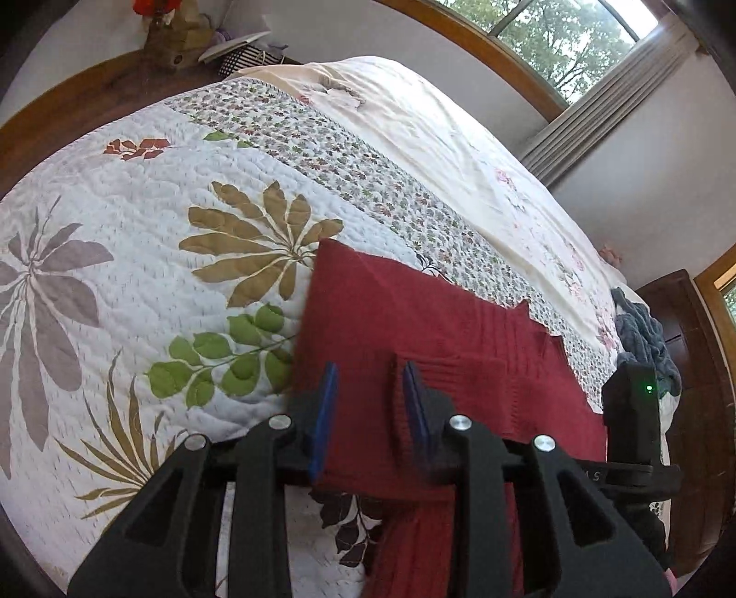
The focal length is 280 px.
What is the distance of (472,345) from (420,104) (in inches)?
29.84

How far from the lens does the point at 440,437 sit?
0.08 m

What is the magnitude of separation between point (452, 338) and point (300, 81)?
54.1 cm

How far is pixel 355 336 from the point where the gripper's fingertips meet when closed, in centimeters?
5.8

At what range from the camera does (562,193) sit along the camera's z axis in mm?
1381

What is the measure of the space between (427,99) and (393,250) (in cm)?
80.3

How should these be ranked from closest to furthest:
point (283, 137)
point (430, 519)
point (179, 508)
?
1. point (179, 508)
2. point (430, 519)
3. point (283, 137)

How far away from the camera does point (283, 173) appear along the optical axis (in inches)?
10.04

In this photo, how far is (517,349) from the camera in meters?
0.33

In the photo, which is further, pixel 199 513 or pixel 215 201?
pixel 215 201

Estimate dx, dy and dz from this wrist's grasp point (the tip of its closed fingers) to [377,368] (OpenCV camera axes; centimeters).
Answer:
(0.5, 0.8, 5.1)

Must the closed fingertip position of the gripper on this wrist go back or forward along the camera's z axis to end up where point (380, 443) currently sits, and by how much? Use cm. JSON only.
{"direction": "forward", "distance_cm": 2.5}

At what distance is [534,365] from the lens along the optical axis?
33.5 cm

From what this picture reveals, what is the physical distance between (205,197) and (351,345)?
16.8 cm

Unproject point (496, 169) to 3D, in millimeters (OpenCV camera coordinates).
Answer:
(402, -422, 762)

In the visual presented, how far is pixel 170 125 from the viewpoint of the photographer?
0.697 feet

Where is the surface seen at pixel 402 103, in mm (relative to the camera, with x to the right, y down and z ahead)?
(86, -526, 611)

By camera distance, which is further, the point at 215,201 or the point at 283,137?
the point at 283,137

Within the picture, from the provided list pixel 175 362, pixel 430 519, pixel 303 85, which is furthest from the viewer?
pixel 303 85

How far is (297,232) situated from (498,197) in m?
0.59

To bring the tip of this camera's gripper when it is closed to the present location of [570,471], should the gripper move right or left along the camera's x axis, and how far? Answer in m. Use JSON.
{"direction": "right", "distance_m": 0.055}

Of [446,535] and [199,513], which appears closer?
[199,513]

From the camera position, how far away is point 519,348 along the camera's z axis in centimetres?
33.1

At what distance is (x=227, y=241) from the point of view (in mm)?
185

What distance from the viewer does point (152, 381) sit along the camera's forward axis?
116 mm

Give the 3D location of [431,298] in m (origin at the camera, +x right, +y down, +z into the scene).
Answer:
(0.058, -0.004, 0.266)

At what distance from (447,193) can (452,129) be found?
405mm
